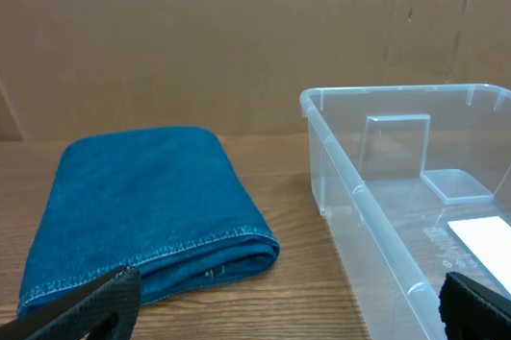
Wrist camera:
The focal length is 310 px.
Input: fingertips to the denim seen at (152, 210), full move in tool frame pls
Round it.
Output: You'd move 14 cm left, 10 cm down and 19 cm forward.
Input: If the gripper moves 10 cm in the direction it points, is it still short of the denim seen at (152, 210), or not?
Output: Yes.
